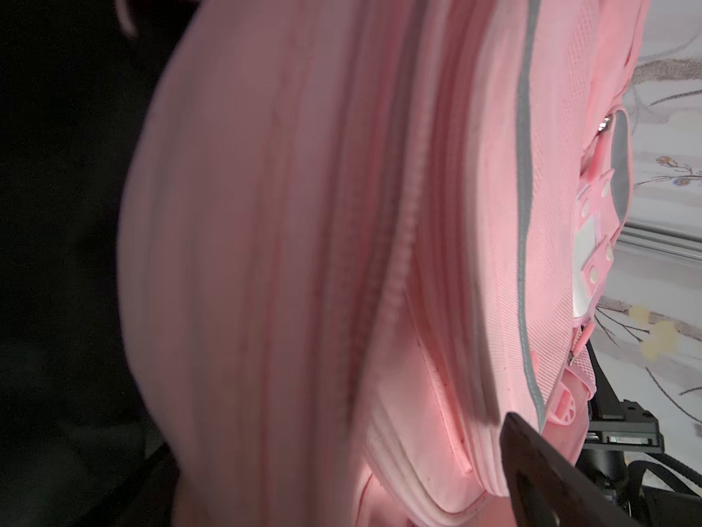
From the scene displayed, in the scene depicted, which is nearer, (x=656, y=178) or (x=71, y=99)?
(x=71, y=99)

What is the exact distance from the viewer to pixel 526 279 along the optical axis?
0.107m

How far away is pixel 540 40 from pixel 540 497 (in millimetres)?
105

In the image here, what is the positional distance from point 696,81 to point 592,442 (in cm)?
46.9

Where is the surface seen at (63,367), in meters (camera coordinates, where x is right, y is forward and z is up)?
(-0.069, 0.075, -0.023)

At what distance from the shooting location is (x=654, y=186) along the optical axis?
0.535m

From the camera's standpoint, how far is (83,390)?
8.0 centimetres

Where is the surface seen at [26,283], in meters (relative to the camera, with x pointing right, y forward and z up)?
(-0.067, 0.065, -0.004)

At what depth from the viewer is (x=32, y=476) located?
3.06 inches

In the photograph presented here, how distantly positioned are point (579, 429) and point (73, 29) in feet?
1.208

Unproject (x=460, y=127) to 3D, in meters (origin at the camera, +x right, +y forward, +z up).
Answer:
(0.021, 0.056, 0.025)

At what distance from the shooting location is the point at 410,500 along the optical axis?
4.06 inches

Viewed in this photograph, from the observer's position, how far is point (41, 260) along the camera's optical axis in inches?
2.58

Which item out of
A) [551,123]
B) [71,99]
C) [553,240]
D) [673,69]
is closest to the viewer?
[71,99]

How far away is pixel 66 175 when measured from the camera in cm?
6.3

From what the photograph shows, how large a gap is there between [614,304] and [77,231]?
2.872 feet

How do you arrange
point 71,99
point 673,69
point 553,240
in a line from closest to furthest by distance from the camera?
1. point 71,99
2. point 553,240
3. point 673,69

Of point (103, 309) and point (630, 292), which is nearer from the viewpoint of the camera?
point (103, 309)

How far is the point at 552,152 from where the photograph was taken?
99 millimetres

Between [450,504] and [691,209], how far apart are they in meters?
0.777

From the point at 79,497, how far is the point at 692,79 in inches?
26.50

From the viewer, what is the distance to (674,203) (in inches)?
21.52

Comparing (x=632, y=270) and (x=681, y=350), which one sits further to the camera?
(x=632, y=270)
